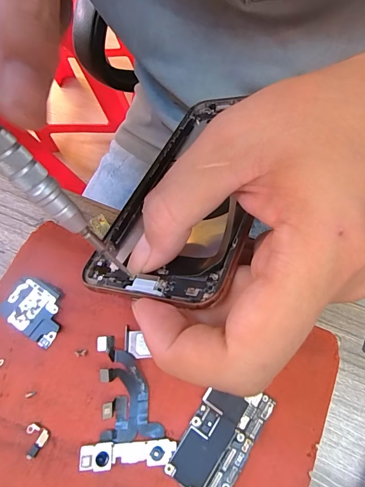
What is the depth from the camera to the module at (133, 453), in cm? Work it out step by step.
Edges: (79, 459), (175, 452)
True span across the line of sight ≈ 3.7 cm
Span in the image = √((175 - 79)² + (459 - 452)²) = 96 px
Focal length ≈ 340 px
Distance from the camera = focal length · true span / span in the image = 340 · 3.7 / 96 = 13.1 cm
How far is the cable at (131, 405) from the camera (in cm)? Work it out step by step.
Edges: (111, 335), (115, 443)
True span across the line of sight ≈ 4.5 cm
Span in the image = √((115 - 111)² + (443 - 335)²) = 108 px
Distance from the camera = focal length · true span / span in the image = 340 · 4.5 / 108 = 14.2 cm
